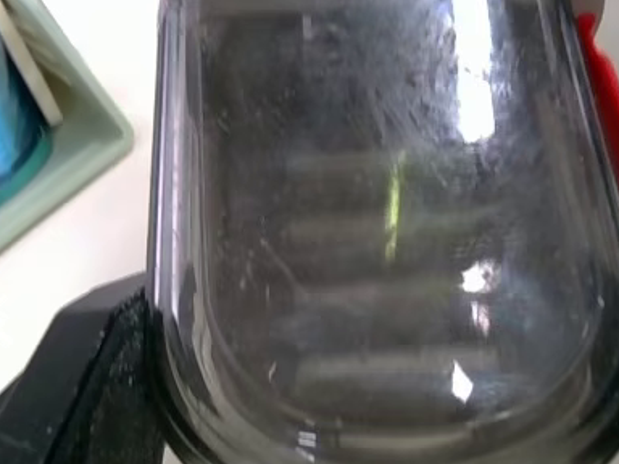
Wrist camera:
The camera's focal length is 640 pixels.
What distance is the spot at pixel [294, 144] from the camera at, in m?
0.085 meters

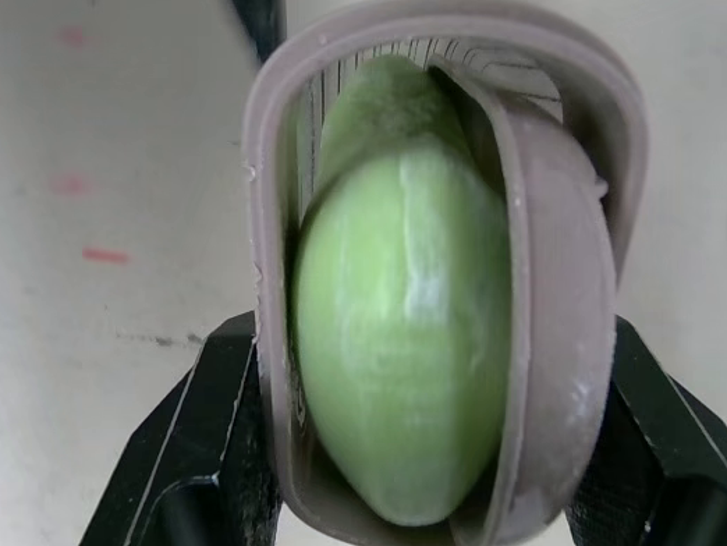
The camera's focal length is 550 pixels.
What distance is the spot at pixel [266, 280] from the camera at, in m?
0.060 meters

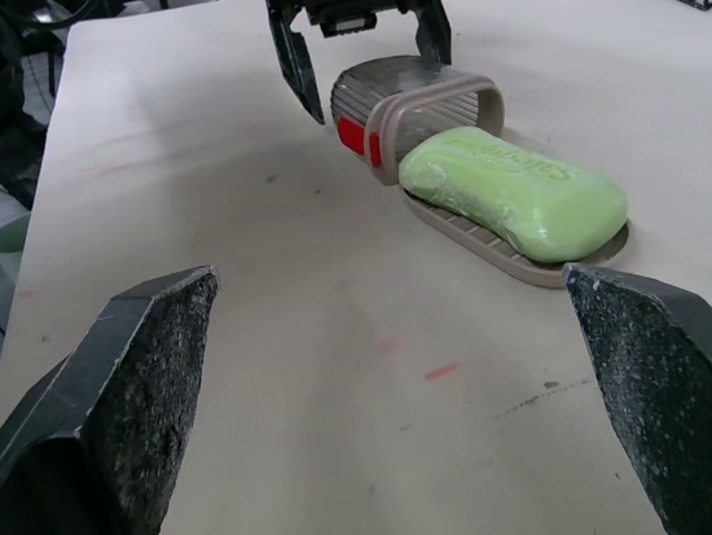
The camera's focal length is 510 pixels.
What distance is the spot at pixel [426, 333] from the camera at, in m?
0.172 meters

